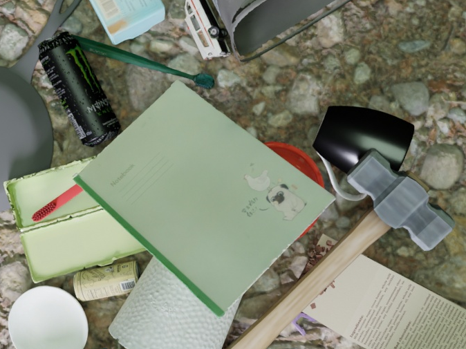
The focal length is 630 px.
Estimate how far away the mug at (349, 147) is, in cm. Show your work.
Endpoints: (378, 110), (343, 198)
Real size ≈ 11.4 cm
Size in pixels = √((378 − 343)² + (198 − 110)²) = 95 px
Distance = focal length × real size ÷ size in pixels = 630 × 11.4 ÷ 95 = 75.6 cm
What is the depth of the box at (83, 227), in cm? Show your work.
Endpoints: (32, 280), (144, 247)
Real size ≈ 14.5 cm
Size in pixels = √((144 − 32)² + (280 − 247)²) = 117 px
Distance = focal length × real size ÷ size in pixels = 630 × 14.5 ÷ 117 = 78.1 cm
